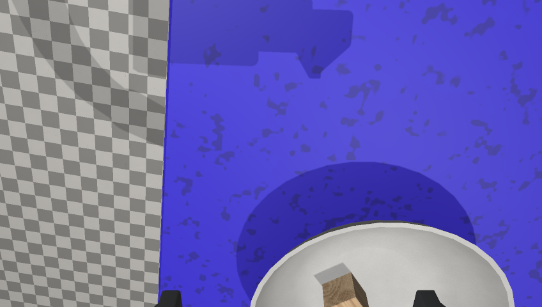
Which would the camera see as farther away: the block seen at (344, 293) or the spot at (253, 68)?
The block seen at (344, 293) is the more distant one.

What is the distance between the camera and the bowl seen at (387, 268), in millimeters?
Its depth is about 272 millimeters.

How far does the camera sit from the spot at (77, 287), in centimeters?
133.0 centimeters.

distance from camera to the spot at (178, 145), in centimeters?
Depth: 24.1 centimeters.

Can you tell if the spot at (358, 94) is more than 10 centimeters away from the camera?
yes

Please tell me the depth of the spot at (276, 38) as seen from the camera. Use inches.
I'd estimate 8.2 inches.

